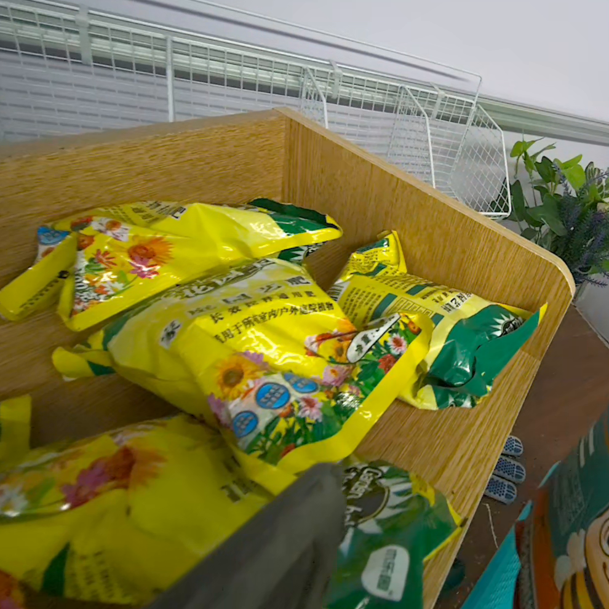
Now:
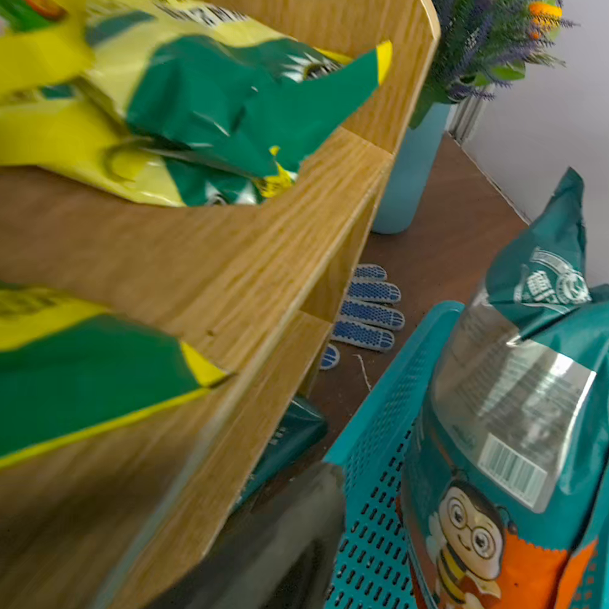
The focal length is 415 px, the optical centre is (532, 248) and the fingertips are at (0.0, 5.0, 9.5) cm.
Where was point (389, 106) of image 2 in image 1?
[541, 332]
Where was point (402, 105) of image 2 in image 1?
[549, 331]
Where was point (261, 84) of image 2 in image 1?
[483, 341]
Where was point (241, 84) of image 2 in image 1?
[475, 344]
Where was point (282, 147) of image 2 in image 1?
[486, 372]
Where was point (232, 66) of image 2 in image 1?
[472, 335]
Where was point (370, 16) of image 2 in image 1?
[535, 285]
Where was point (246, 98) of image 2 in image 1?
[475, 350]
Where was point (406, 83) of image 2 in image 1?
[553, 319]
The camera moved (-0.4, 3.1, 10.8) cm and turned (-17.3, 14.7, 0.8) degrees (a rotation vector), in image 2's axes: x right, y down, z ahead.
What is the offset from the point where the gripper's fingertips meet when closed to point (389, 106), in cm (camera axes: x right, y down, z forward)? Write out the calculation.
Match in image 1: (541, 332)
Lens distortion: small, but non-square pixels can throw off triangulation
Depth by eye ~ 20.7 cm
Right of the camera ~ -7.1 cm
Down from the camera ~ -6.7 cm
From the fingertips = (right, down, depth) - fingertips = (-7.1, -6.7, 20.7) - (0.0, 5.0, 9.5) = (-7.1, -11.7, 11.2) cm
Between the fingers? no
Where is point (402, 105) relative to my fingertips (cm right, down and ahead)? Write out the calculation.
Match in image 1: (549, 331)
Lens distortion: small, but non-square pixels can throw off triangulation
Depth by eye ~ 20.8 cm
Right of the camera ~ -6.5 cm
Down from the camera ~ -6.7 cm
From the fingertips = (right, down, depth) - fingertips = (-6.5, -6.7, 20.8) - (0.0, 5.0, 9.5) = (-6.5, -11.7, 11.3) cm
Between the fingers? no
